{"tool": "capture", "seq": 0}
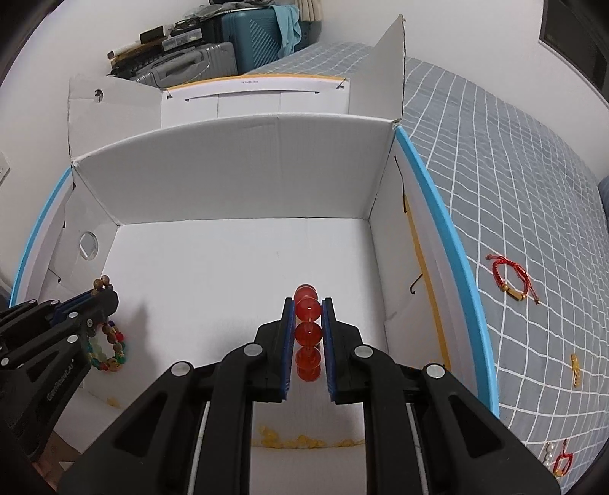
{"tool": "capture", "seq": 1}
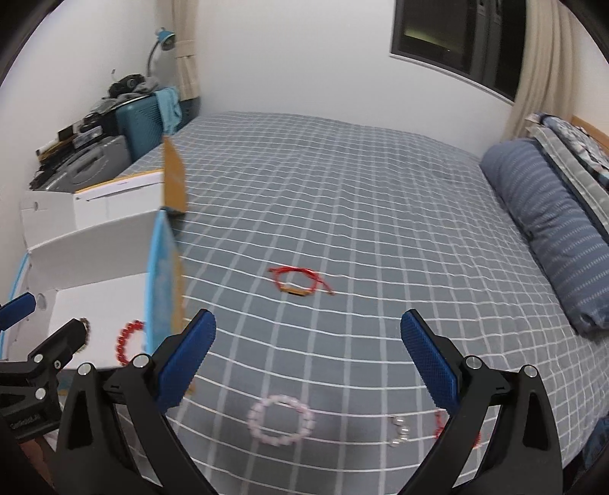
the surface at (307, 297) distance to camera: 35.0 centimetres
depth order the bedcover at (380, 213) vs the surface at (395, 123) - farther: the surface at (395, 123)
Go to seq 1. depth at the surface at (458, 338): 29.9 centimetres
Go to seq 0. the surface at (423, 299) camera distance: 12.6 centimetres
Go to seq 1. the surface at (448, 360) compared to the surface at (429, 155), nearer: the surface at (448, 360)
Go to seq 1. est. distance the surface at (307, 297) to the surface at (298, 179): 40.3 centimetres
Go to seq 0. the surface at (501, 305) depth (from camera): 19.5 centimetres
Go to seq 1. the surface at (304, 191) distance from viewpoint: 59.8 centimetres
